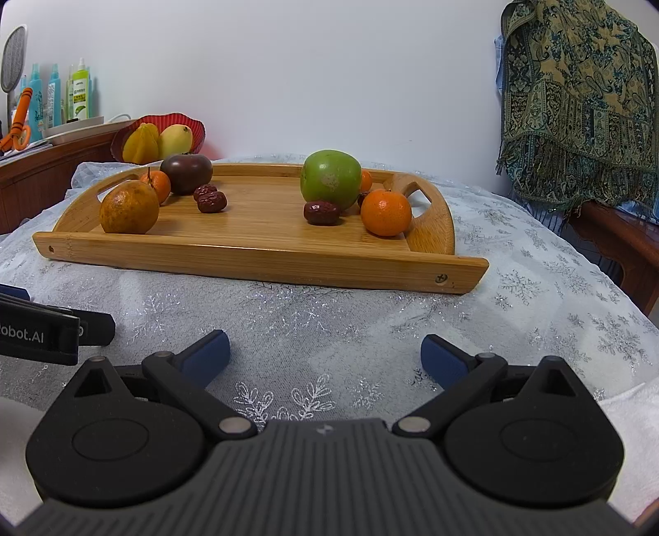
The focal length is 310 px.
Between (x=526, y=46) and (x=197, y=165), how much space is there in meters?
0.76

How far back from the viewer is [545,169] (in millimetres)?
508

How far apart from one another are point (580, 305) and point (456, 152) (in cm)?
57.4

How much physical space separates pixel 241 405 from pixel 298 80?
2.281 feet

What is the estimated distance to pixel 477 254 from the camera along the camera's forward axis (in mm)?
249

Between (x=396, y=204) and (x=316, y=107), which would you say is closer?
(x=396, y=204)

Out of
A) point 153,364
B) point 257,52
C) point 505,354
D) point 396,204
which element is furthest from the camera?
point 257,52

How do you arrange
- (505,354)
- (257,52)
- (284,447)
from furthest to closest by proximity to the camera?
(257,52)
(505,354)
(284,447)

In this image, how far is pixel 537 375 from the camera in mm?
68

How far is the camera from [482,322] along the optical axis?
17.2cm

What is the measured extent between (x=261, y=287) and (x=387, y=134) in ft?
1.97

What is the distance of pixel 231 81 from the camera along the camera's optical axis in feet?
2.04

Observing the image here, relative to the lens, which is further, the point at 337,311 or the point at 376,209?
the point at 376,209

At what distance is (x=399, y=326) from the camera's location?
6.63 inches

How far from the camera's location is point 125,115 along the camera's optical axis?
2.060ft

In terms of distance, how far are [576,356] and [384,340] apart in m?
0.14

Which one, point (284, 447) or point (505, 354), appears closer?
point (284, 447)

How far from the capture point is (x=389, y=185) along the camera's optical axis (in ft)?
1.24

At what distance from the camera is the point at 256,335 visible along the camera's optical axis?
0.16 meters

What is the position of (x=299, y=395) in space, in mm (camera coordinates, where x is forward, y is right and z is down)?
(131, -12, 60)

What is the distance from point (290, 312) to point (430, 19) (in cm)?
73.6

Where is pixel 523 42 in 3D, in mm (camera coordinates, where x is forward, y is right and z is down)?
(468, 465, -523)

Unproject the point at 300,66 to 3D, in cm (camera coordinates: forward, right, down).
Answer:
(60.2, -6.2, -45.5)
